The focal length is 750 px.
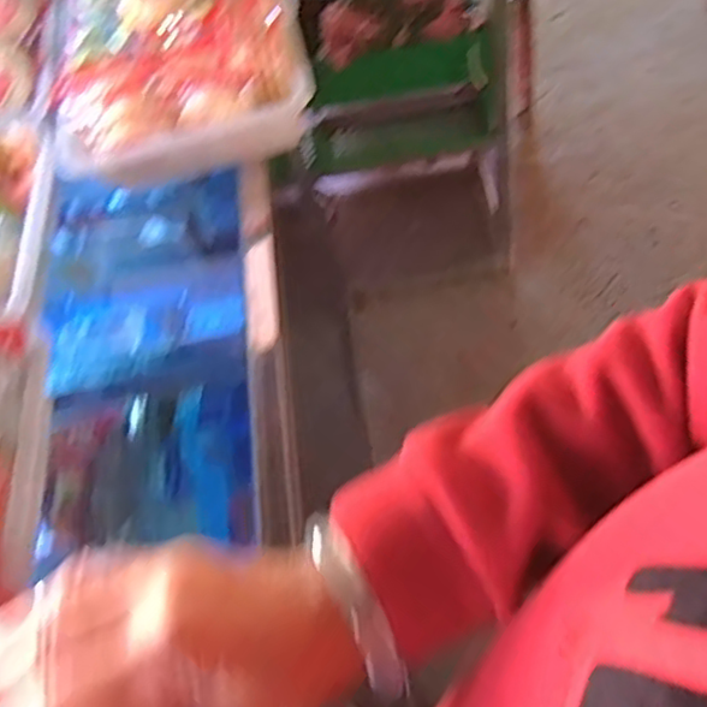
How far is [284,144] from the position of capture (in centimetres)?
77.8

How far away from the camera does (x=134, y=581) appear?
0.304 meters

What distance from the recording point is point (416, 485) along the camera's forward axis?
320mm

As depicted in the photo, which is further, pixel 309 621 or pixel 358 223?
pixel 358 223

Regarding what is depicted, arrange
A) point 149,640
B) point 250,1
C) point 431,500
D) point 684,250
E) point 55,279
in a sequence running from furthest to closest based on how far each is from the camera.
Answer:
point 684,250
point 55,279
point 250,1
point 431,500
point 149,640

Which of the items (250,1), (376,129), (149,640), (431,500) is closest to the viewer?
(149,640)

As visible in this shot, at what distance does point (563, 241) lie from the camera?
1507mm

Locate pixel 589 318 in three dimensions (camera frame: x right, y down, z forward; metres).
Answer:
(0.487, -0.073, 1.507)

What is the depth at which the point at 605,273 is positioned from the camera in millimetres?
1496

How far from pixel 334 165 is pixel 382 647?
1103 millimetres

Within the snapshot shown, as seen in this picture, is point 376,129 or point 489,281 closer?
point 376,129

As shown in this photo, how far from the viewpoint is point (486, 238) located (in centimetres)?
160.7

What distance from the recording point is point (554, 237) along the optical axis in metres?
1.510

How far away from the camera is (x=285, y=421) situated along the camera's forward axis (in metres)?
0.639

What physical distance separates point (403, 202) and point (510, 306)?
32.1 centimetres

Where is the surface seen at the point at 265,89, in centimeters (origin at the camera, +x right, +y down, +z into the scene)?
(-8.7, -26.5, 74.6)

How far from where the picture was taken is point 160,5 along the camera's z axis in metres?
0.772

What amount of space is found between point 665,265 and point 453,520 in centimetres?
133.5

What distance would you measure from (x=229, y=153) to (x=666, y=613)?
0.654 metres

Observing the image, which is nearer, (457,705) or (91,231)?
(457,705)

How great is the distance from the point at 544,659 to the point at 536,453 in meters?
0.076

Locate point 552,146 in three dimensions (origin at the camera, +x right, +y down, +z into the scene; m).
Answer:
(0.477, -0.497, 1.721)

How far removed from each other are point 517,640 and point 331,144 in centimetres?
112.8
